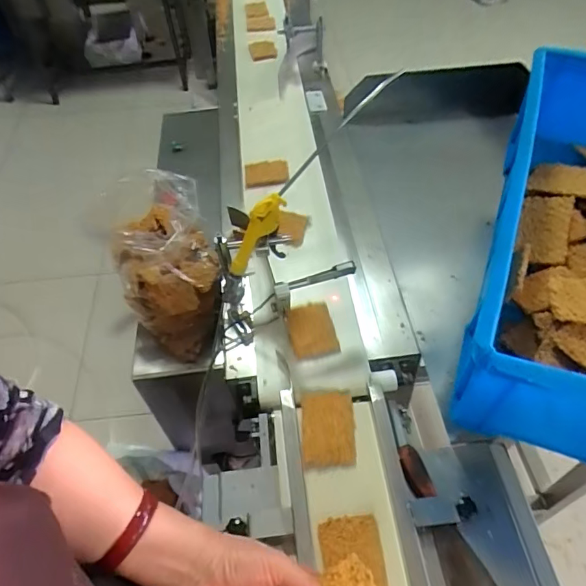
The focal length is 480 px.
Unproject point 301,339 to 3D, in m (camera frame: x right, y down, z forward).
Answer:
(0.012, 0.072, 0.737)

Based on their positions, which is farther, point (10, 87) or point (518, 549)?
point (10, 87)

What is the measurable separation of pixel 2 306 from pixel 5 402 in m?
1.550

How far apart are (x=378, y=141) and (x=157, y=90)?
1.188 meters

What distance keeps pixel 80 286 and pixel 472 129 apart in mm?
1301

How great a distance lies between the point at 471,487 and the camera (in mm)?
598

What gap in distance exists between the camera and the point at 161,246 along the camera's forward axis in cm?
75.0

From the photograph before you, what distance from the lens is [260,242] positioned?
0.726 meters

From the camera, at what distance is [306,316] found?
2.493 ft

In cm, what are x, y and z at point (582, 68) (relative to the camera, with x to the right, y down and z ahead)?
(45.6, -35.4, 76.3)

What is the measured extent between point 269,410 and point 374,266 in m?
0.327

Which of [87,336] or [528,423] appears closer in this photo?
[528,423]

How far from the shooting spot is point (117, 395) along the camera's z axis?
1.642 meters

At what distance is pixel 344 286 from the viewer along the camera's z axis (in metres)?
0.777

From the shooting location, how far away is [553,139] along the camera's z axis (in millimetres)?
854

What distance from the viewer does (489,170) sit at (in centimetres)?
125.3

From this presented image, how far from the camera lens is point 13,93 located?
197.5 cm

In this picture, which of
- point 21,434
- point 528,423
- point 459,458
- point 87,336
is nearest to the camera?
point 21,434

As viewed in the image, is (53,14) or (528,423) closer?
(528,423)

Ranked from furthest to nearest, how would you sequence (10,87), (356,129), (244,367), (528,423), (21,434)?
(10,87) → (356,129) → (244,367) → (528,423) → (21,434)

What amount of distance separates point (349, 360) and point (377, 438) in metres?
0.125

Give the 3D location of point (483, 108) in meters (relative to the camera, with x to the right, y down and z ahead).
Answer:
(0.472, -0.456, 1.196)

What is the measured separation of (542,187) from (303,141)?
63.7 centimetres
